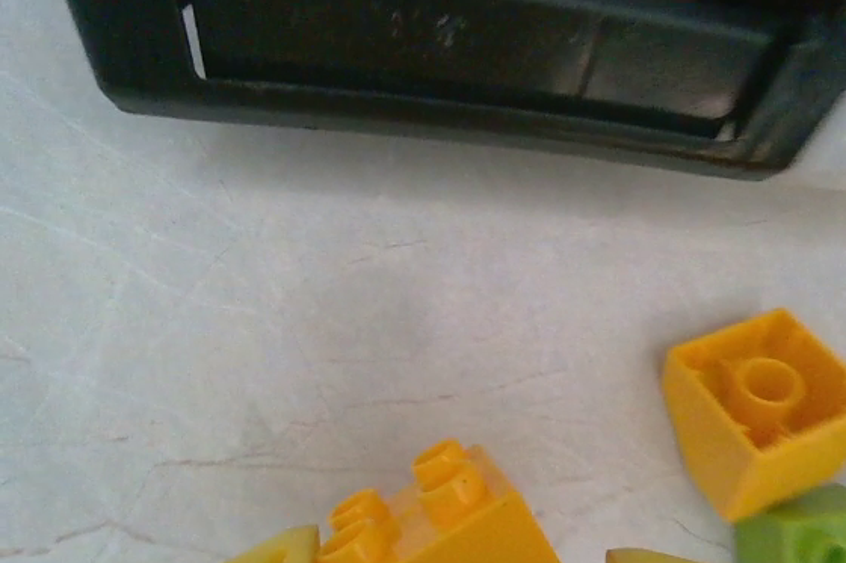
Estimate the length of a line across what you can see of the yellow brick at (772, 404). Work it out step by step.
True span ≈ 4.0 cm
Opposite edges: (737, 324), (809, 487)
Apparent span = √((809 - 737)² + (487 - 324)²) = 178 px
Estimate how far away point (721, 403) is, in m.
0.128
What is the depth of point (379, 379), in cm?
13.0
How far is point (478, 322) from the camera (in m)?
0.133
